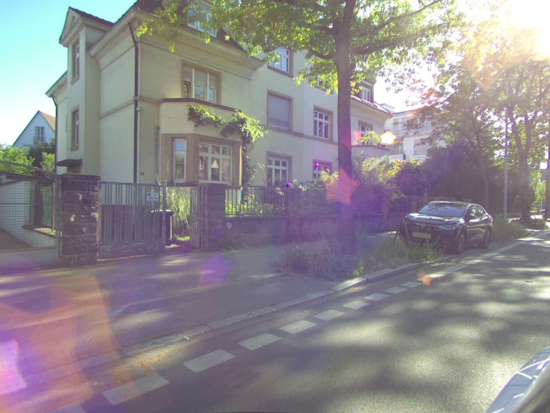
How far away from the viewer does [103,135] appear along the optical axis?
15.3 meters

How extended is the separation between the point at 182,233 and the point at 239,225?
2.77 metres

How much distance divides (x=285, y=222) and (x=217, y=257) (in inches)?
150

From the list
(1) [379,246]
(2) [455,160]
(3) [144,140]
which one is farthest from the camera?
(2) [455,160]

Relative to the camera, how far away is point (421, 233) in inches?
439

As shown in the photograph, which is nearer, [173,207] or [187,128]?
[173,207]

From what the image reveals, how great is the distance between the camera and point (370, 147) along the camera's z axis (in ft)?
77.0

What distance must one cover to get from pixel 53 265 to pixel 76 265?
427 millimetres

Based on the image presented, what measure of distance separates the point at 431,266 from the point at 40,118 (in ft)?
197

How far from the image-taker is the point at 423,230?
11183 millimetres

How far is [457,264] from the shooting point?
902 cm

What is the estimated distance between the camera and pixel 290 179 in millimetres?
19297

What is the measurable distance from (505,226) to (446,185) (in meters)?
11.7

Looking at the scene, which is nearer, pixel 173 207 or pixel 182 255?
pixel 182 255

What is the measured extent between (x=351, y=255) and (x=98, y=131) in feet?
44.1

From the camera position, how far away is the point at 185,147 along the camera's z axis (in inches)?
519

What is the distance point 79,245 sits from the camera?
22.1ft

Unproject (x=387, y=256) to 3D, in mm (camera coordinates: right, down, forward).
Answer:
(2720, 1157, 8482)

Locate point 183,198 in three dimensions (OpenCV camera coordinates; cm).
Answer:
(-347, -30, 1265)

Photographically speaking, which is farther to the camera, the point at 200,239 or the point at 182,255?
the point at 200,239

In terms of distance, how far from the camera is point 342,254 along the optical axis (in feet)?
26.5

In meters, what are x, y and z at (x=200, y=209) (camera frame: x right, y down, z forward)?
(-2.06, 0.08, 9.24)

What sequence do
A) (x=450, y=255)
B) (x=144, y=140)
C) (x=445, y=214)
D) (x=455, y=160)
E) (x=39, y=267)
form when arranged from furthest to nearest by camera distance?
(x=455, y=160), (x=144, y=140), (x=445, y=214), (x=450, y=255), (x=39, y=267)
